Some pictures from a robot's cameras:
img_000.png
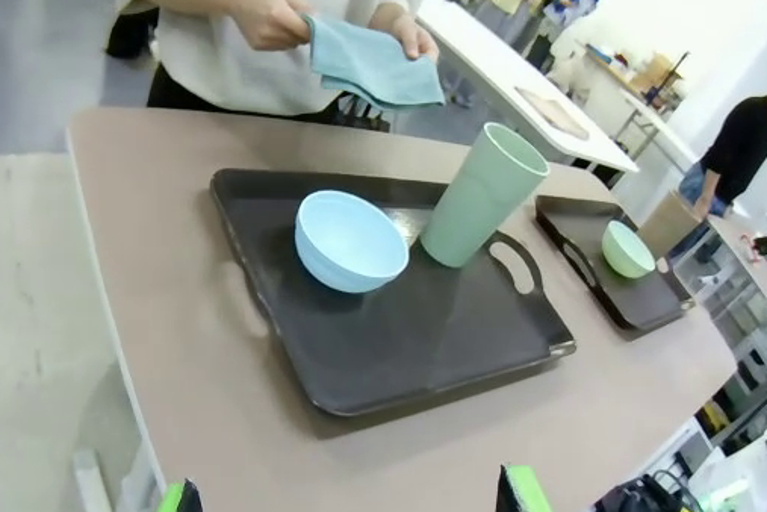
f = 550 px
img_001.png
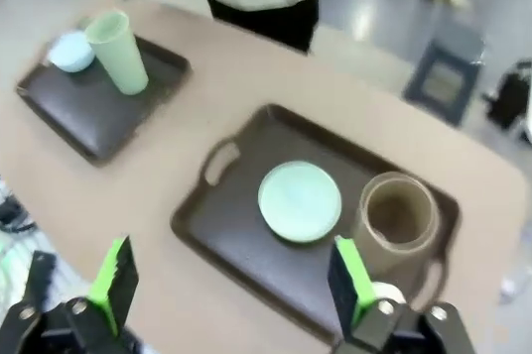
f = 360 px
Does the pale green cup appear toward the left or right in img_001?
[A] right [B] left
B
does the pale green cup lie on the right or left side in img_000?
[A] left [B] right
B
